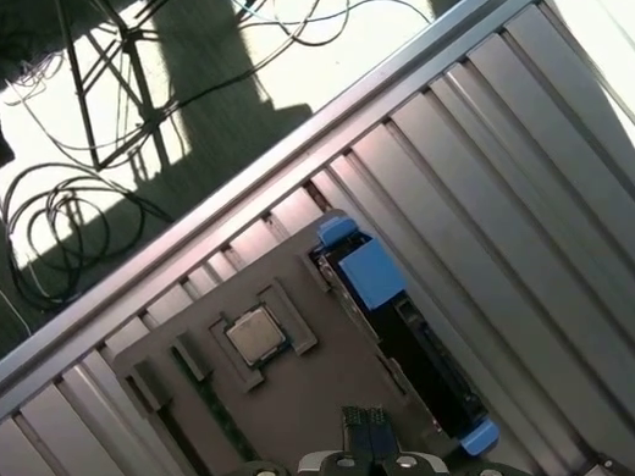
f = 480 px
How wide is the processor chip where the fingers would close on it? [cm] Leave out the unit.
3.3
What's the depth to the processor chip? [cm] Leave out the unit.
34.7
